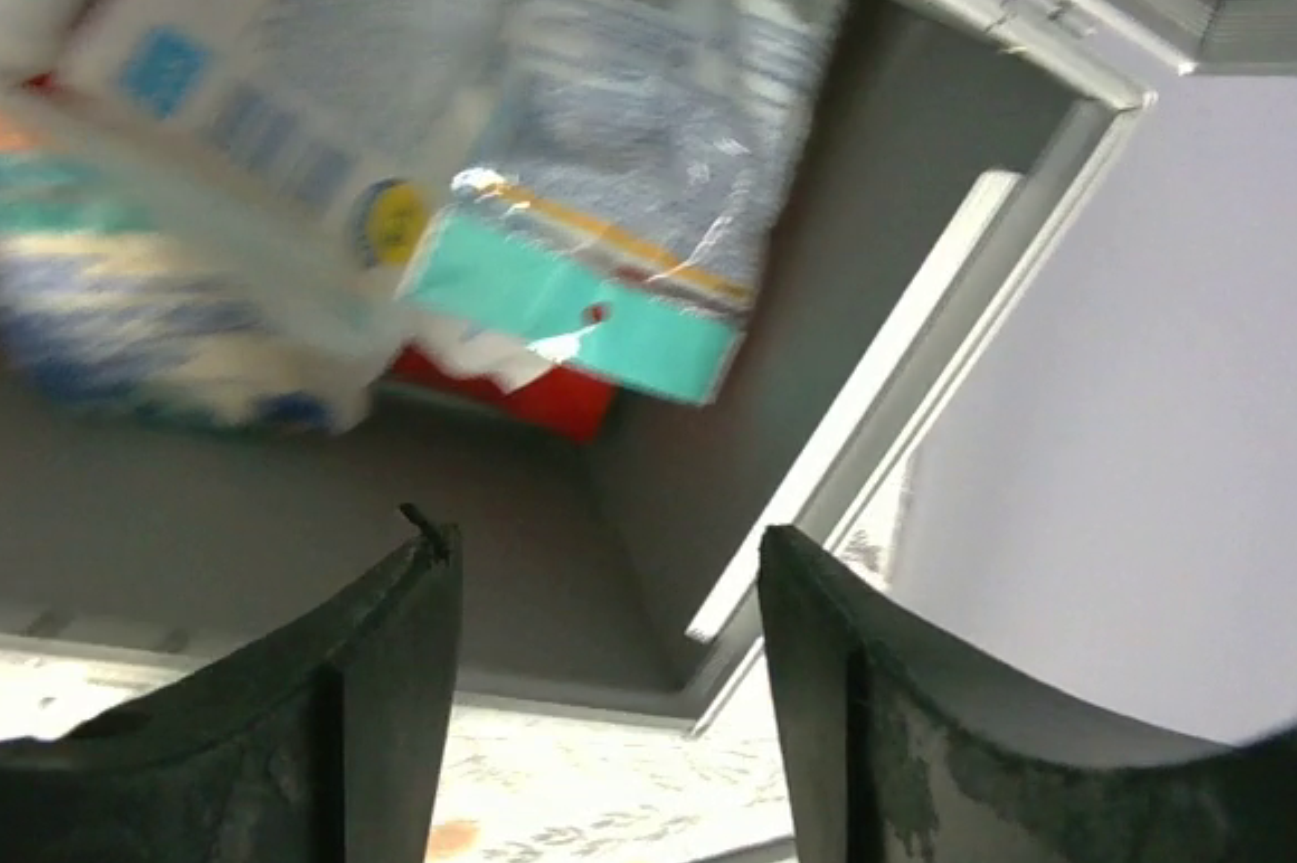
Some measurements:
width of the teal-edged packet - 0.022 m.
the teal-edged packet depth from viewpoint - 0.210 m.
